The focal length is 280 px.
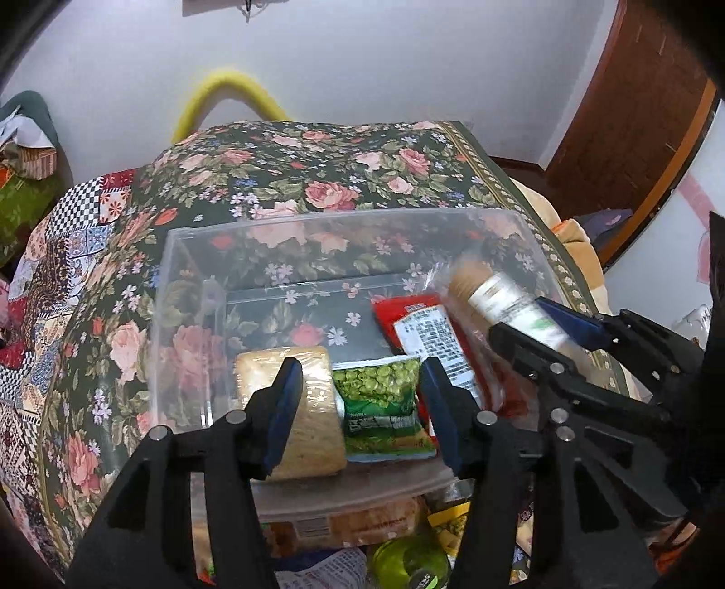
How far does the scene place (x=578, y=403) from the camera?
0.251 ft

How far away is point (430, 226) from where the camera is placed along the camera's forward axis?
0.188m

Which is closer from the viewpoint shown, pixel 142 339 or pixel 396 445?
pixel 396 445

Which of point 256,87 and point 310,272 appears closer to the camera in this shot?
point 310,272

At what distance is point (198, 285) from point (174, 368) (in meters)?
0.070

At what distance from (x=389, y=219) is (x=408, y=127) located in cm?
38.2

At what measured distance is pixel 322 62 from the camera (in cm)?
86.5

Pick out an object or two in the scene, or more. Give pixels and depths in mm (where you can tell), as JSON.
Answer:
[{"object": "green bottle", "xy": [412, 562]}, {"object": "pale wafer block", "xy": [318, 423], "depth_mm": 136}, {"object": "clear bin", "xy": [190, 290]}, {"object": "green pea packet", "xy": [383, 403], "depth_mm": 150}, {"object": "red packet", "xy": [431, 344], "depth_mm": 177}]

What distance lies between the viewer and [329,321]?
206mm

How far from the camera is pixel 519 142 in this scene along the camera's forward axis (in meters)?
1.534

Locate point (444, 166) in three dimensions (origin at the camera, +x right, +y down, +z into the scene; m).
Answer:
(0.124, -0.193, 0.383)

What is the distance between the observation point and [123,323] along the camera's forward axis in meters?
0.171

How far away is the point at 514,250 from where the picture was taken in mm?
198

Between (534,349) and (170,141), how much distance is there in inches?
55.50

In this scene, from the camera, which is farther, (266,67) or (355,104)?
(355,104)

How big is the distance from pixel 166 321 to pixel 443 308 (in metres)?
0.175

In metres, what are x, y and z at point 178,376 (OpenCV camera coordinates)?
(-0.099, 0.045, 0.121)

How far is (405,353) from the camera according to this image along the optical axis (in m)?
0.177
